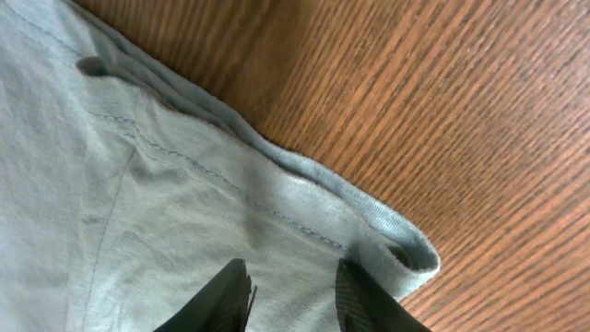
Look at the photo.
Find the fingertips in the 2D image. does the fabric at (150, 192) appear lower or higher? higher
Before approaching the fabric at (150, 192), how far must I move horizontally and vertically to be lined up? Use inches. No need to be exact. left 2, up 1
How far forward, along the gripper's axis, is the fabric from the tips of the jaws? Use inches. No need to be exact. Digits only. 1
